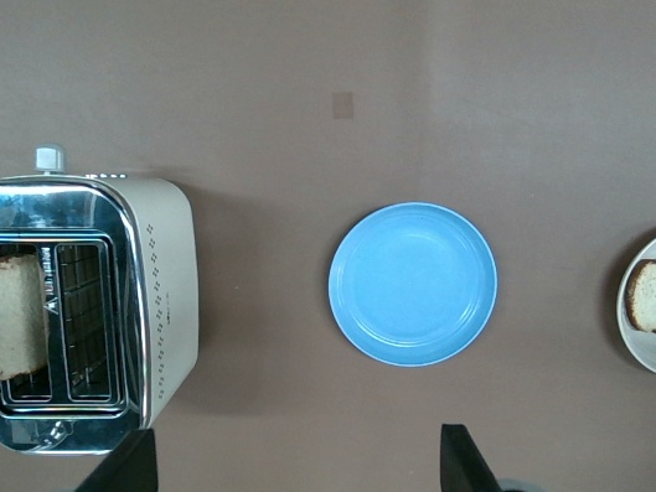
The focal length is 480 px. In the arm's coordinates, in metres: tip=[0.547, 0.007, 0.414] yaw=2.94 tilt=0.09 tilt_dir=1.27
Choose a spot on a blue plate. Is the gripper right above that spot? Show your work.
Blue plate: at (412, 275)
Going straight down, the gripper lands at: (327, 245)
Offset right in the image ≈ 0.102 m
Offset up in the image ≈ -0.037 m
Image right, in the arm's axes = (cos(yaw), sin(yaw)) = (cos(2.94), sin(2.94)) = (-0.980, 0.200)
Image up, in the arm's axes = (-sin(yaw), cos(yaw)) = (-0.200, -0.980)
Move = offset right × image right + offset up × image up = 0.102 × (-0.980, 0.200) + (-0.037) × (-0.200, -0.980) = (-0.093, 0.057) m
New position = tip + move = (0.547, 0.007) + (-0.093, 0.057) = (0.454, 0.064) m
Length of the move = √((-0.093)² + 0.057²) = 0.109 m
Lined up (within 0.02 m)? 0.109 ≥ 0.02, so no
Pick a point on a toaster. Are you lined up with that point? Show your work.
Toaster: at (109, 237)
Going straight down, the gripper lands at: (327, 245)
Offset right in the image ≈ -0.175 m
Offset up in the image ≈ 0.040 m
Image right, in the arm's axes = (cos(yaw), sin(yaw)) = (cos(2.94), sin(2.94)) = (-0.980, 0.200)
Image up, in the arm's axes = (-sin(yaw), cos(yaw)) = (-0.200, -0.980)
Move = offset right × image right + offset up × image up = -0.175 × (-0.980, 0.200) + 0.040 × (-0.200, -0.980) = (0.163, -0.074) m
New position = tip + move = (0.547, 0.007) + (0.163, -0.074) = (0.710, -0.067) m
Length of the move = √(0.163² + (-0.074)²) = 0.179 m
Lined up (within 0.02 m)? 0.179 ≥ 0.02, so no
